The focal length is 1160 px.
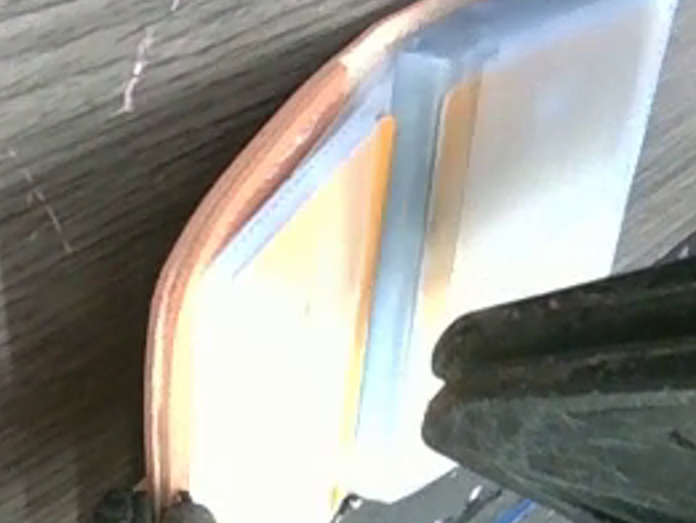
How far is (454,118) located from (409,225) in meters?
0.018

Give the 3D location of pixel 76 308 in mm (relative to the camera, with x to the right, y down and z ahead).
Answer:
(-36, 6, 151)

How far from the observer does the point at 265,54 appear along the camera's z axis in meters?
0.162

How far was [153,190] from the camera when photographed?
154 mm

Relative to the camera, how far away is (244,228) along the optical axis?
5.99 inches

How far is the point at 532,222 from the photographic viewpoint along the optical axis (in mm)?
218

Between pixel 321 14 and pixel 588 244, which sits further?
pixel 588 244

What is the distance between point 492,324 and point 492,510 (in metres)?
0.162

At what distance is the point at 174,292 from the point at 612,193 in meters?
0.120

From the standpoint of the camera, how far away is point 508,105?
7.73 inches

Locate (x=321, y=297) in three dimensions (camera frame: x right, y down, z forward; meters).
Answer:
(-0.005, 0.006, 0.180)

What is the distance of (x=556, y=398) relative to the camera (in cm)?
16.4

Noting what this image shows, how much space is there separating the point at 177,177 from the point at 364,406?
6.9 centimetres

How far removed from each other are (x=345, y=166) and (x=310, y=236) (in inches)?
0.44

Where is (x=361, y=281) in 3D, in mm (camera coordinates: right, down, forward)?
(2, 4, 190)

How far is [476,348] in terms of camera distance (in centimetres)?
18.2

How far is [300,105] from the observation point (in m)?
0.161

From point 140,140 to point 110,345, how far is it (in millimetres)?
31

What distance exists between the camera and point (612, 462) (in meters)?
0.170
